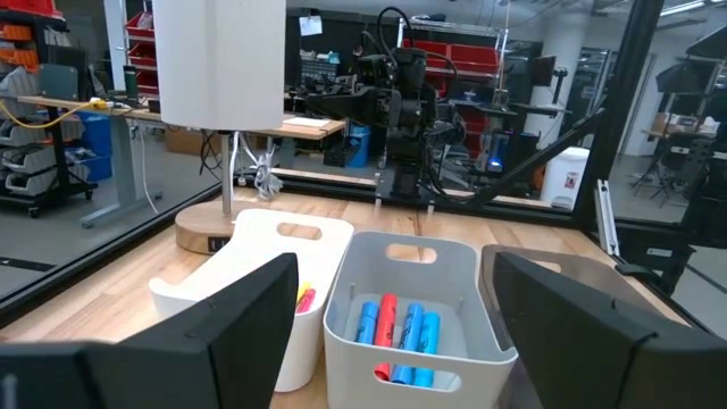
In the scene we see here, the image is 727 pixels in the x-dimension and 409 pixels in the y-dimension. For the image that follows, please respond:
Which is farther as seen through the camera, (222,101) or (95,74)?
(95,74)

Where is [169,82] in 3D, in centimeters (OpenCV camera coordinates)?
(-23.1, -14.8, 42.9)

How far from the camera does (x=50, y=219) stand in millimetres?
2333

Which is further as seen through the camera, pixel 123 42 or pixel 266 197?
pixel 123 42

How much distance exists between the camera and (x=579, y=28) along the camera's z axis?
3.53m

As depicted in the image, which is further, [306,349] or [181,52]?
[181,52]

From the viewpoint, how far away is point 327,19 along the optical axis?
4157 mm

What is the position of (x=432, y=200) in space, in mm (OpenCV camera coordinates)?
(133, -16, 751)

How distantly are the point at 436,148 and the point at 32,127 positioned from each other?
2.53 m

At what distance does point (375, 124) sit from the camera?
0.58m

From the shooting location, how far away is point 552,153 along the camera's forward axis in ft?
2.32

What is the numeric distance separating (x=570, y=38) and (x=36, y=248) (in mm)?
4527

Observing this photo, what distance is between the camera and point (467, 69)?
3.54 m

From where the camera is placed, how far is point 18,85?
209.2 centimetres

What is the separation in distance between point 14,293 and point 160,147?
439.1cm

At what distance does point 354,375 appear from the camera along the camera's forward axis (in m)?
0.25

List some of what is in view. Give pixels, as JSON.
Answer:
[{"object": "light grey bin", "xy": [340, 330]}]

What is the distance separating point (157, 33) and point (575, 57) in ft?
13.53
